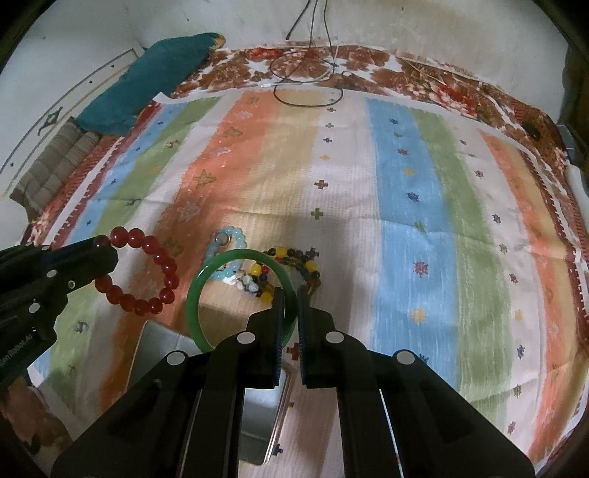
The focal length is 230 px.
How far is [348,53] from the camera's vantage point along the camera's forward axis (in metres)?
0.572

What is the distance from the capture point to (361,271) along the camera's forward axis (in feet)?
0.813

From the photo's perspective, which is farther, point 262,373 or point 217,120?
point 217,120

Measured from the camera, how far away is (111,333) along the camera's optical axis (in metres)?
0.209

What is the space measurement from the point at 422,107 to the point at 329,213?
0.464 m

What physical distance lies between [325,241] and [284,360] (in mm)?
147

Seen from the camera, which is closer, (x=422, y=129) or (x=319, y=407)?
(x=319, y=407)

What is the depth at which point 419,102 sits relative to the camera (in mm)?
472

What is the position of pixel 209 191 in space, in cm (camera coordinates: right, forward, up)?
(-13.1, 32.9, 7.7)

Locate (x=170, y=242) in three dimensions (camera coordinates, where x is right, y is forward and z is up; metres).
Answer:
(-0.171, 0.283, -0.002)

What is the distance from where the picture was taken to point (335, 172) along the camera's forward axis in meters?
0.334

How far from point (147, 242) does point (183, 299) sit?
0.450 ft

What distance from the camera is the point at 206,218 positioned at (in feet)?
0.998

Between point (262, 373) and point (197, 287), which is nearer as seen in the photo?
point (262, 373)

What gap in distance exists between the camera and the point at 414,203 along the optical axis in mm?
295

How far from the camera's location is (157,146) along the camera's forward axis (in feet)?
1.380

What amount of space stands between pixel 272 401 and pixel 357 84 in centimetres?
71.9

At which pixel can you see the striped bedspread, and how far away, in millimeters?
(405, 183), 316 millimeters

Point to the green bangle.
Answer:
(193, 305)
